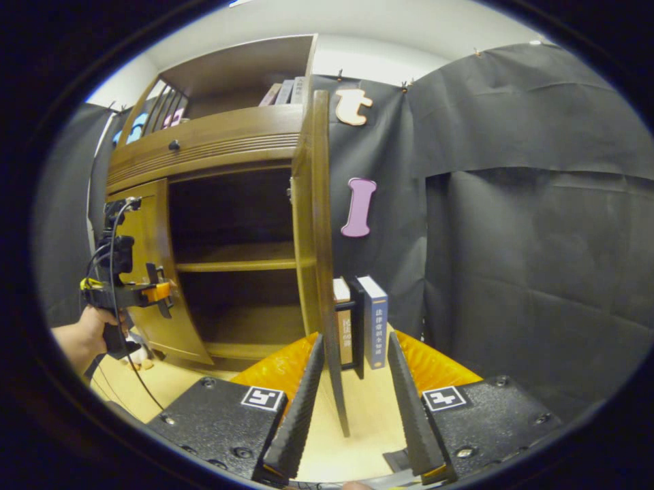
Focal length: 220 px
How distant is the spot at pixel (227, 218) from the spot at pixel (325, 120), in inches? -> 26.2in
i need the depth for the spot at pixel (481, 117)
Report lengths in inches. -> 18.5in
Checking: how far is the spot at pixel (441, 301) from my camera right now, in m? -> 0.912m
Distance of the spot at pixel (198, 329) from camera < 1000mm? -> Yes
